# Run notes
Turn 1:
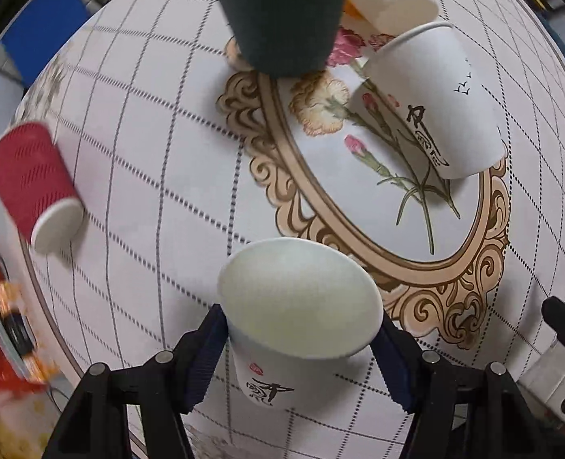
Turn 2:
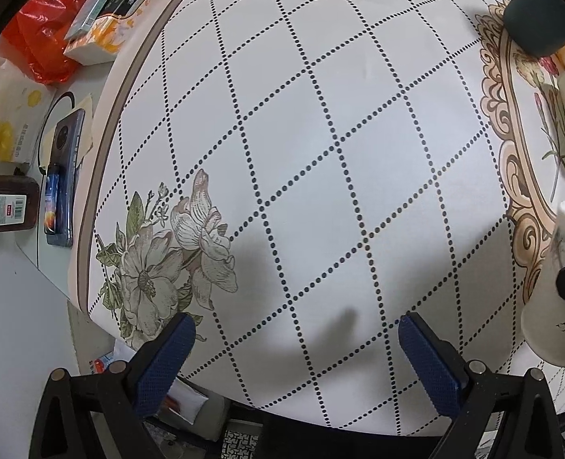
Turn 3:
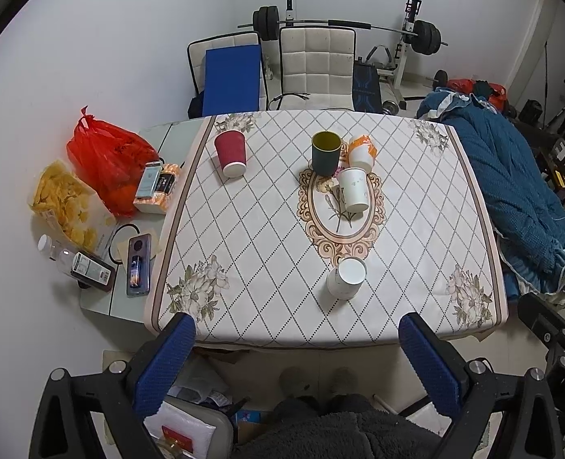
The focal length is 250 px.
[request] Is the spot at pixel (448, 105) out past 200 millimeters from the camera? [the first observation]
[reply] No.
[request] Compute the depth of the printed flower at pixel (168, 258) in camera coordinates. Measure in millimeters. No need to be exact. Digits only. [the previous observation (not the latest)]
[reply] 175
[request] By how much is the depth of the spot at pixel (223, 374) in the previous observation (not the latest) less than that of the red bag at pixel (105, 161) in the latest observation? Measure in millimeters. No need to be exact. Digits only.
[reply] 360
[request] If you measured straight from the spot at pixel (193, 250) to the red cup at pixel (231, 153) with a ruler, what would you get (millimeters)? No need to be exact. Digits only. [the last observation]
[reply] 259
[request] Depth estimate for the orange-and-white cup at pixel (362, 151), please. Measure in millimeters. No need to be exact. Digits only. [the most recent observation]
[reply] 574
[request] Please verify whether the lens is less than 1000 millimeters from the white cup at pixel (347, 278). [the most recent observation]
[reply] Yes.
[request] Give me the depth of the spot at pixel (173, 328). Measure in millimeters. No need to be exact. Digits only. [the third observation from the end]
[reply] 180
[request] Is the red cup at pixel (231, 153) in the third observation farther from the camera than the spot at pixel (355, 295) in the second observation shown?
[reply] Yes.
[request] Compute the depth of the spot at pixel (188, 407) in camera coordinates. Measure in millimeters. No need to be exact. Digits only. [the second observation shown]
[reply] 510
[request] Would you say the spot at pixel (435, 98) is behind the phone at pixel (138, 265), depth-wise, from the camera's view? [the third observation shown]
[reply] Yes.
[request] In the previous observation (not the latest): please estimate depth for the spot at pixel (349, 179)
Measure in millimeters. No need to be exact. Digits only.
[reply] 148
